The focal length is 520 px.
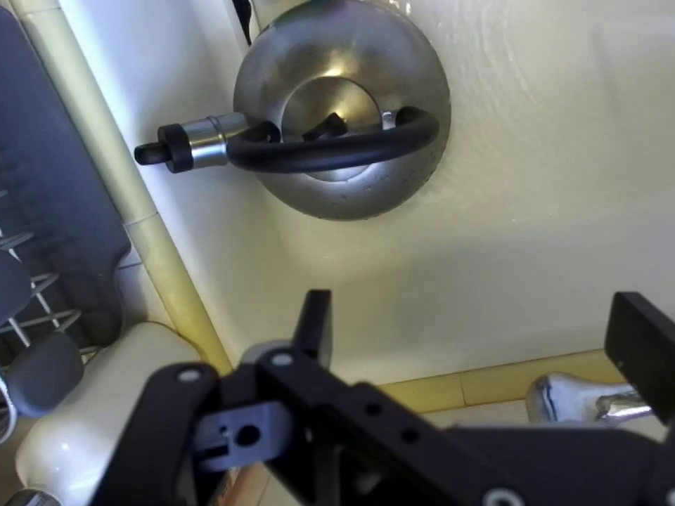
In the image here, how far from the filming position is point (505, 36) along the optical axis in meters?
0.456

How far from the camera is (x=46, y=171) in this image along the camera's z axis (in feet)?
1.189

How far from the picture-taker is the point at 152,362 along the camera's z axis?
0.394 m

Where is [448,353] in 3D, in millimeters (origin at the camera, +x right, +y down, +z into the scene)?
(93, 84, 425)

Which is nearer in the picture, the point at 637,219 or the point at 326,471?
the point at 326,471

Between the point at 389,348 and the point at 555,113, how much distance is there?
0.269 meters

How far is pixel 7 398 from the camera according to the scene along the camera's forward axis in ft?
1.047

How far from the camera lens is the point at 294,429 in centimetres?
11.5

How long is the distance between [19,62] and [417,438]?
0.373 m

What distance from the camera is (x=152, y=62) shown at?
16.52 inches

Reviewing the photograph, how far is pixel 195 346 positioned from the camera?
0.440 meters

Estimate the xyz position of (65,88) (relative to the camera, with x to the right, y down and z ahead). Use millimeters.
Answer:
(-186, -113, 369)

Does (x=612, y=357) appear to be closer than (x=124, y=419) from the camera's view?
Yes

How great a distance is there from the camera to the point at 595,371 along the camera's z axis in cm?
38.5

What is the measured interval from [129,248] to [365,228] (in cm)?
24.9

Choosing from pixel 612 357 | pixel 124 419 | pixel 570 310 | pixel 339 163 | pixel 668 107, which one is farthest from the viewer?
pixel 668 107

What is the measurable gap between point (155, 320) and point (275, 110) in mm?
195
